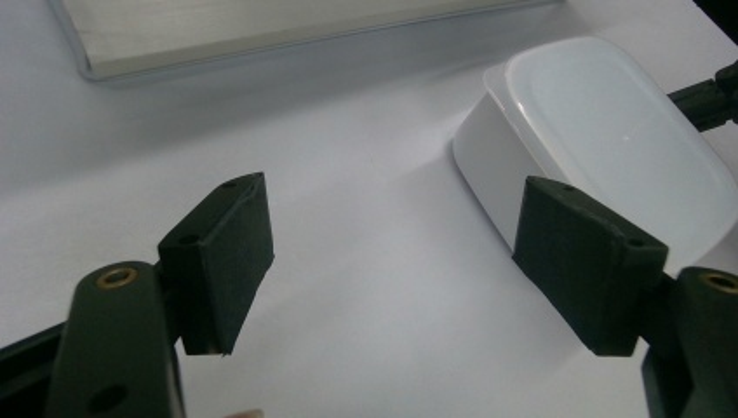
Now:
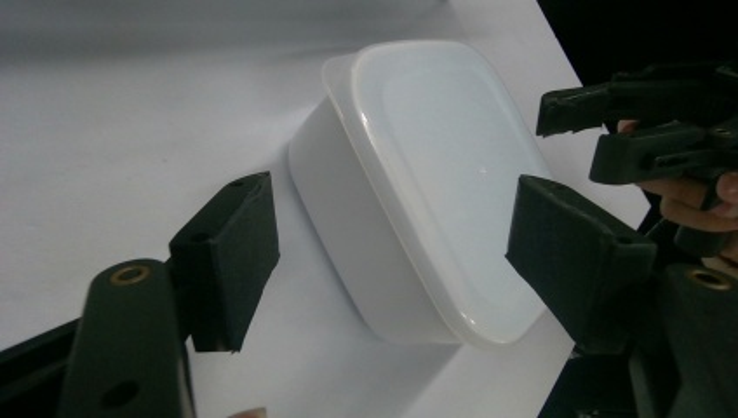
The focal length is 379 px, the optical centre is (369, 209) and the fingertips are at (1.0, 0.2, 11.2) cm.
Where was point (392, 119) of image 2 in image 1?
[542, 104]
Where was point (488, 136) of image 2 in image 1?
[626, 109]
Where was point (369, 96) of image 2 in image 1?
[522, 89]
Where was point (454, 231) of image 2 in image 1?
[607, 185]
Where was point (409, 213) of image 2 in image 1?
[566, 172]
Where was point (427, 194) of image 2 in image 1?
[578, 157]
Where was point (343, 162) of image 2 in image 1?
[504, 144]
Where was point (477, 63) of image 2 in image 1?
[609, 50]
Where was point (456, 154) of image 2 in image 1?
[599, 125]
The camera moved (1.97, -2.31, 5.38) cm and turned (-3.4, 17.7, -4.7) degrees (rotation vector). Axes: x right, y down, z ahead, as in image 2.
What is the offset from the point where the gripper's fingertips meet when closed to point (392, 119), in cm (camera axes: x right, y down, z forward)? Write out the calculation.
In image 1: (542, 104)
Lens distortion: small
With the camera's turn undone = (542, 104) rotated by (3.4, -17.7, 4.7) degrees = (424, 99)
Parallax in x = 424 − 392 = 32 px
Pixels from centre = 424 − 369 = 55 px
Depth = (focal length × move right − pixels from centre × move ahead) / parallax = (379 × 1.97 − 55 × 5.38) / 32 = (746.63 − 295.9) / 32 = 450.73 / 32 = 14.1 cm
Right of the camera = (x − centre x) × depth / focal length = (392 − 369) × 14.1 / 379 = 0.9 cm
Down from the camera = (y − centre y) × depth / focal length = (119 − 209) × 14.1 / 379 = -3.3 cm
From the fingertips = (right, down, depth) − fingertips = (0.9, -3.3, 14.1) − (1.0, 0.2, 11.2) = (-0.1, -3.5, 2.9) cm
Between the fingers? no
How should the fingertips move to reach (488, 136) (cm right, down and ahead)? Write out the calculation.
In image 1: (626, 109)
Lens distortion: small
With the camera's turn undone = (626, 109) rotated by (3.4, -17.7, 4.7) degrees = (490, 115)
Parallax in y = 115 − 136 = -21 px
Pixels from centre = 115 − 209 = -94 px
Depth = (focal length × move down − pixels from centre × move ahead) / parallax = (379 × (-2.31) − (-94) × 5.38) / (-21) = (-875.49 − (-505.72)) / (-21) = -369.77 / (-21) = 17.6 cm
Right of the camera = (x − centre x) × depth / focal length = (488 − 369) × 17.6 / 379 = 5.5 cm
Down from the camera = (y − centre y) × depth / focal length = (136 − 209) × 17.6 / 379 = -3.4 cm
From the fingertips = (right, down, depth) − fingertips = (5.5, -3.4, 17.6) − (1.0, 0.2, 11.2) = (4.5, -3.6, 6.4) cm
Between the fingers? no
